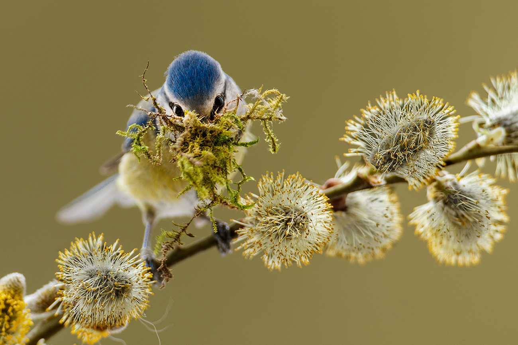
(1) At what distance from the camera does the bird appear? Reply in plain English.
Solution: It's about 6.5 in away.
(2) I want to know how far the bird at (x=153, y=179) is from the point at (x=184, y=60). Reply in plain English.
Solution: 1.8 in or so.
(3) how far away is the point at (x=324, y=223) from the point at (x=207, y=106)
Reply in plain English.
Solution: It's about 1.7 in.
(4) What is the distance between the camera and the point at (x=207, y=106)? Reply in plain English.
Solution: Looks like 5.2 in.
(5) Depth to the point at (x=324, y=223), please. Reply in plain English.
Solution: Its depth is about 4.6 in.
(6) How far is the point at (x=184, y=60) from where the picture was taken? Reply in plain English.
Solution: Somewhere near 5.4 in.
(7) Give me the depth of the point at (x=80, y=253). Reply in plain English.
Solution: About 4.5 in from the camera.
